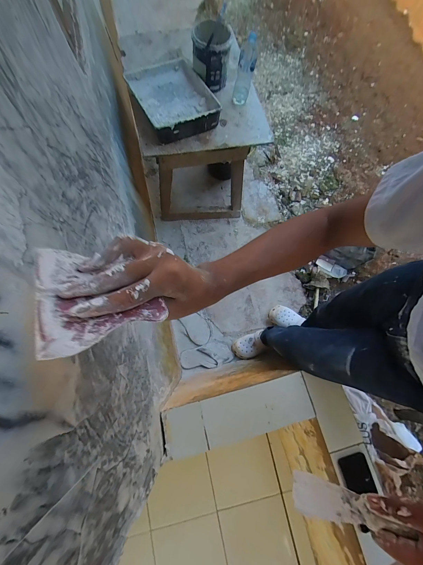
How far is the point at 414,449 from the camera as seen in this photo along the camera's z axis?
0.751 meters

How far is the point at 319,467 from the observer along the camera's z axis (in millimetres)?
696

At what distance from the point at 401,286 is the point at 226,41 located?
1092mm

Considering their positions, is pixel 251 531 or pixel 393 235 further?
pixel 251 531

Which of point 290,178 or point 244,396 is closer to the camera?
point 244,396

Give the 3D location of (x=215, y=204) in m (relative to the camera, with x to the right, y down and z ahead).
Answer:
(0.028, -0.497, 1.520)

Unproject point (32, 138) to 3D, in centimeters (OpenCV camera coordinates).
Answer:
(-26.0, -20.8, 34.6)

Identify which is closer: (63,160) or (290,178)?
(63,160)

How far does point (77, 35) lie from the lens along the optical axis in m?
0.737

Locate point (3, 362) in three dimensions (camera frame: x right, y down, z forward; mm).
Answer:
(-183, 71, 210)

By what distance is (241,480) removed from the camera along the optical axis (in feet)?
3.675

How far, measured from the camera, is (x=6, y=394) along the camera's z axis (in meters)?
0.206

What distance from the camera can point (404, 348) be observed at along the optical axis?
0.467m

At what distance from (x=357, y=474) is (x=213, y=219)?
127.1 centimetres

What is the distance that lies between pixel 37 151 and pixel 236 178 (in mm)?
1008

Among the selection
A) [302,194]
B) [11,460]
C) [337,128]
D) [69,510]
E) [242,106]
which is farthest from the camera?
[337,128]

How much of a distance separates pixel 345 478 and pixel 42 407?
73.5 centimetres

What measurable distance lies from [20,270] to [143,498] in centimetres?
46.1

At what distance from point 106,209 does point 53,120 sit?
0.215 meters

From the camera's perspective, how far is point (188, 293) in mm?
255

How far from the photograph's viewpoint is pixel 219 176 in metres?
1.506

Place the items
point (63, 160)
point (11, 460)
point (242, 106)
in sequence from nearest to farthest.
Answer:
point (11, 460) < point (63, 160) < point (242, 106)

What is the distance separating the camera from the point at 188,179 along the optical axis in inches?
58.36
